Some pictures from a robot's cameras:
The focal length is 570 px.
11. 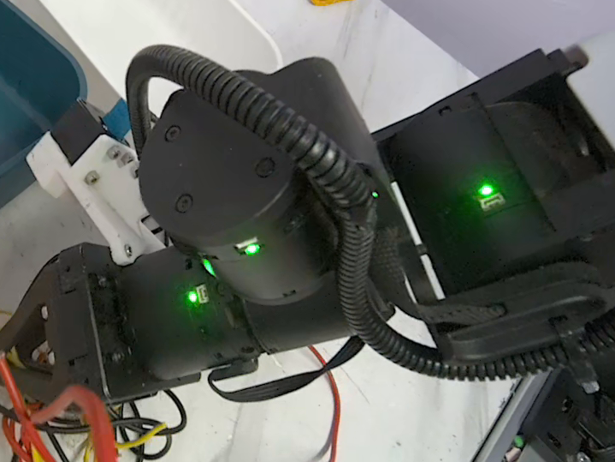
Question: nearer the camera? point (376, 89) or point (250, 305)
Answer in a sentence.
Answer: Between point (250, 305) and point (376, 89), the nearer to the camera turns out to be point (250, 305).

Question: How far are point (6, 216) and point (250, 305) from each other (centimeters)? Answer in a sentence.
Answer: A straight line from point (6, 216) to point (250, 305) would be 23.5 cm long.

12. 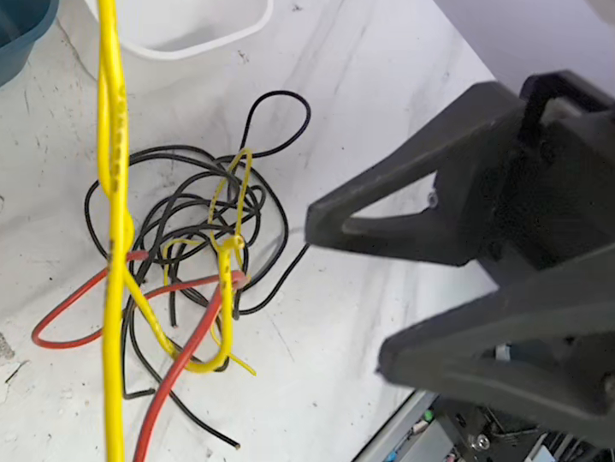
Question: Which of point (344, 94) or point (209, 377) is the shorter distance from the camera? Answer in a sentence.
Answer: Comparing point (344, 94) with point (209, 377), the nearer to the camera is point (209, 377).

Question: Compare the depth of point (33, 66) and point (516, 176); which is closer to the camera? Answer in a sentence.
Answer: Weighing point (33, 66) against point (516, 176) for camera distance, the nearer is point (516, 176).

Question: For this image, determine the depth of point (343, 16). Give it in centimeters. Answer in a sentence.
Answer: The picture puts point (343, 16) at a depth of 61.1 cm.

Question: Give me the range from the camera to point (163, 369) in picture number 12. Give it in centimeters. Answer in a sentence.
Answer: The camera sees point (163, 369) in picture number 12 at a depth of 36.8 cm.

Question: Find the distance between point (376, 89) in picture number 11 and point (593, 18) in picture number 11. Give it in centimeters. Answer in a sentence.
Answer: From point (376, 89) in picture number 11 to point (593, 18) in picture number 11 it is 25.3 cm.

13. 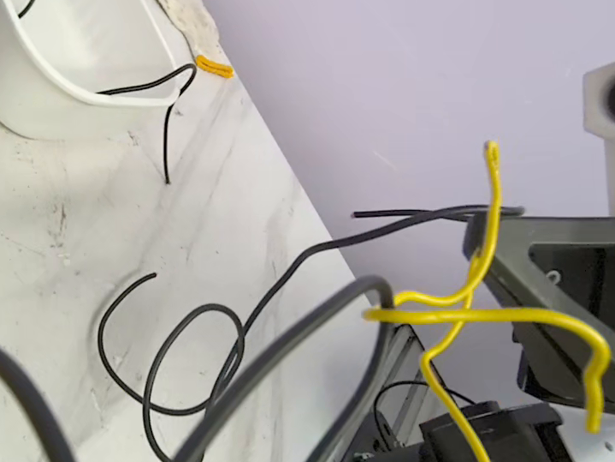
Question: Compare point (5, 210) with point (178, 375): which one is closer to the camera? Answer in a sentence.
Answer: When point (5, 210) and point (178, 375) are compared by distance to the camera, the closer is point (5, 210).

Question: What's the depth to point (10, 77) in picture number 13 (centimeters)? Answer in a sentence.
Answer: The distance from the camera to point (10, 77) in picture number 13 comes out to 30.5 cm.

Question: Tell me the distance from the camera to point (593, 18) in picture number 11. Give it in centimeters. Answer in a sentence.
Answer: Point (593, 18) in picture number 11 is at a depth of 73.2 cm.

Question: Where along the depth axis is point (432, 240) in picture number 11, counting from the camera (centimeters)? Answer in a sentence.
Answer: Point (432, 240) in picture number 11 sits 23.3 cm from the camera.

